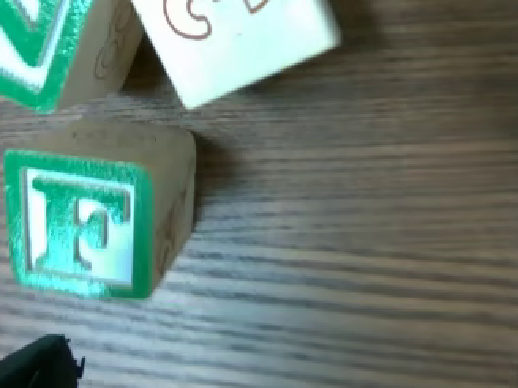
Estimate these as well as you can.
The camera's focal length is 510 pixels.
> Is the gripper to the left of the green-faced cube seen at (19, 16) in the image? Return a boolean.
False
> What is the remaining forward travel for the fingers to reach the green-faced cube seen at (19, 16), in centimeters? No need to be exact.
2
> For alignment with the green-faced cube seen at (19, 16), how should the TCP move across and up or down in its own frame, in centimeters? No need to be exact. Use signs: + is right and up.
[-5, 6]
